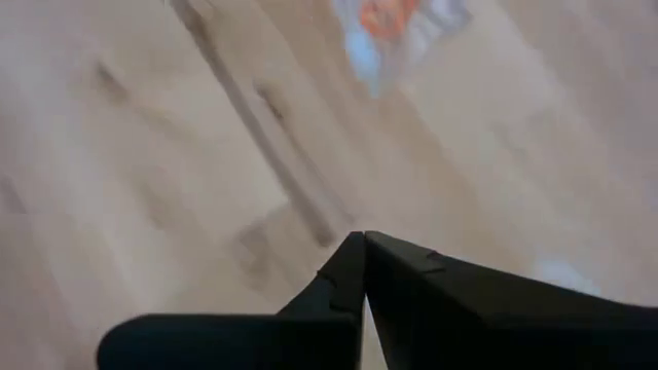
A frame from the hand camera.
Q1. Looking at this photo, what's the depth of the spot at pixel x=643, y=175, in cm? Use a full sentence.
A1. Measured from the camera, the spot at pixel x=643, y=175 is 20.2 cm away.

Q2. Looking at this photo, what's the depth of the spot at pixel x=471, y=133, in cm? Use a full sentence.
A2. Measured from the camera, the spot at pixel x=471, y=133 is 19.6 cm away.

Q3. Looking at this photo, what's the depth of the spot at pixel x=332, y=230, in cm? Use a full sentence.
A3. Measured from the camera, the spot at pixel x=332, y=230 is 17.8 cm away.

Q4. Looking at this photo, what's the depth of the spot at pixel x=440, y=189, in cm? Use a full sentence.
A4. Measured from the camera, the spot at pixel x=440, y=189 is 18.8 cm away.

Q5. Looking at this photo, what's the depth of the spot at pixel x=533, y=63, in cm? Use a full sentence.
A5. Measured from the camera, the spot at pixel x=533, y=63 is 20.8 cm away.

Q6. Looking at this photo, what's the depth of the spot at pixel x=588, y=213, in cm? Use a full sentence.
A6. Measured from the camera, the spot at pixel x=588, y=213 is 19.4 cm away.

